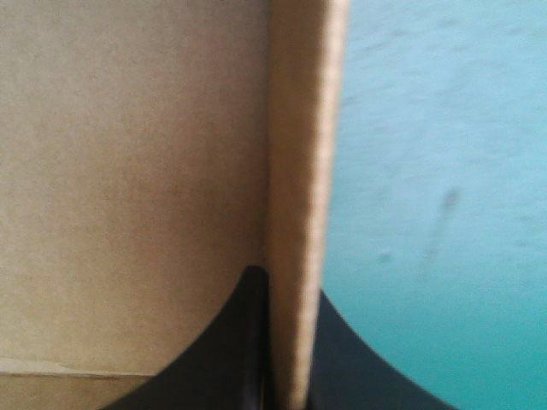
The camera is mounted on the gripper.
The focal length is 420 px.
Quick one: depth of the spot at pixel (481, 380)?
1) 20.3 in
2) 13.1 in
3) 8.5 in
3) 8.5 in
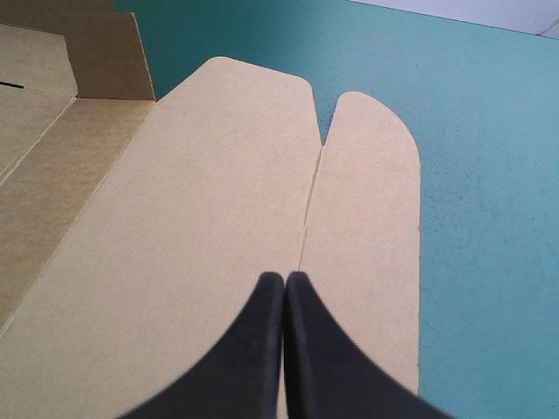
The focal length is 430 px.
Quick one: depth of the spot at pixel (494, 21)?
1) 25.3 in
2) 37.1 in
1) 25.3 in
